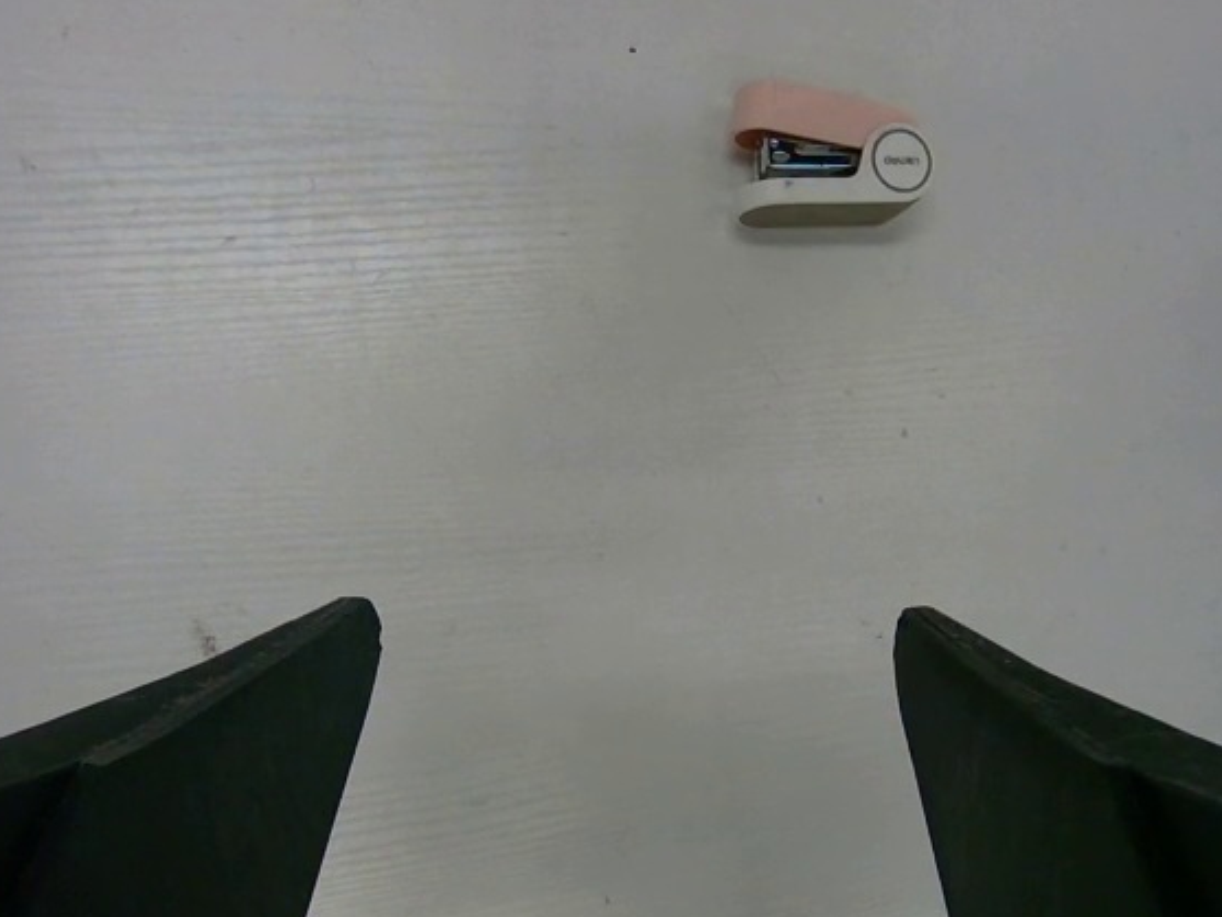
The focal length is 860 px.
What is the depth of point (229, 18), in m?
0.259
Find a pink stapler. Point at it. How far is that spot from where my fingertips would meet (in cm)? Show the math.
Where the fingertips would meet: pixel (631, 619), depth ≈ 14.9 cm
Pink stapler: pixel (843, 159), depth ≈ 27.8 cm
Forward = object depth - fingertip depth = 27.8 - 14.9 = 12.9 cm
Right of the fingertips ≈ 6.4 cm
Down from the fingertips ≈ -13.5 cm
Distance = √(forward² + right² + down²) = √(12.9² + 6.4² + (-13.5)²) = 19.7 cm
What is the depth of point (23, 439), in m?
0.252
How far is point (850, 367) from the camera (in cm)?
30.2
